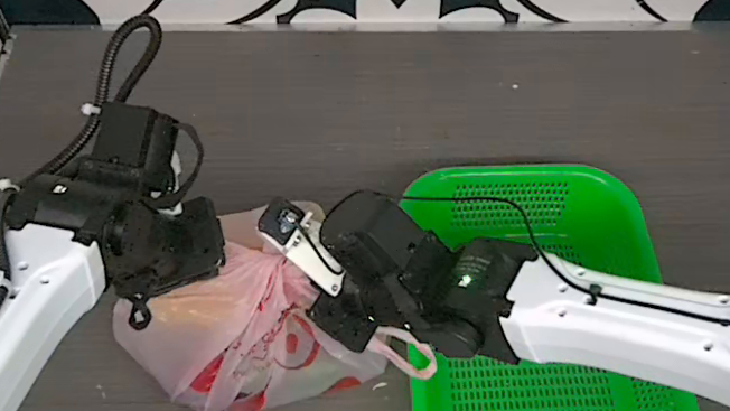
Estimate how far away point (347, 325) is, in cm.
74.3
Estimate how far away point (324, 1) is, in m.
1.25
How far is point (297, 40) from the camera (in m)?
1.28
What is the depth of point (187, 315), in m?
0.80
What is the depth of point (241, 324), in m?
0.81
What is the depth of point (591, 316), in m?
0.55
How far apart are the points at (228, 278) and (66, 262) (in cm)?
29.0
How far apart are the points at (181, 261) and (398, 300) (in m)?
0.21
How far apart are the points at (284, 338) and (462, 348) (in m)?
0.30
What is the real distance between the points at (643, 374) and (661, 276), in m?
0.36
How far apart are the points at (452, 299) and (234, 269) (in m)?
0.29
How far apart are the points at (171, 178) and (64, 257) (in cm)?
19.3
